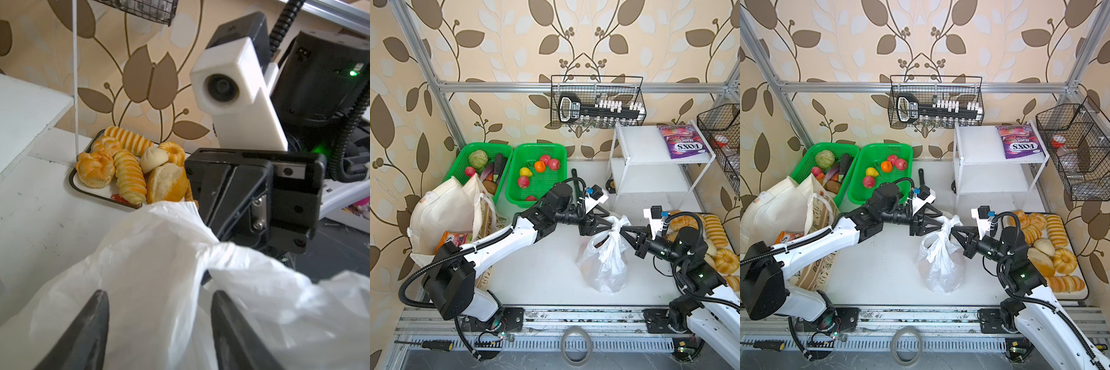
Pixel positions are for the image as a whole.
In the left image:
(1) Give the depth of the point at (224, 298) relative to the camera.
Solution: From where the picture was taken, the point at (224, 298) is about 3.4 inches away.
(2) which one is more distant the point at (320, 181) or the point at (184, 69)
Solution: From the camera's viewpoint, the farther of the point at (320, 181) and the point at (184, 69) is the point at (184, 69).
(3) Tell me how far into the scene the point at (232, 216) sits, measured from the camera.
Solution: Looking through the camera, the point at (232, 216) is about 5.2 inches away.
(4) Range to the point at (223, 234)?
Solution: The distance from the camera to the point at (223, 234) comes out to 5.1 inches.
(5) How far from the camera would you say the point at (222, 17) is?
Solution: The depth at the point at (222, 17) is 18.4 inches.
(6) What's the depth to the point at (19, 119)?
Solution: The camera sees the point at (19, 119) at a depth of 10.9 inches.
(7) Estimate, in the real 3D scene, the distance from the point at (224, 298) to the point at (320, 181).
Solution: Between the point at (224, 298) and the point at (320, 181), the distance is 4.1 inches.
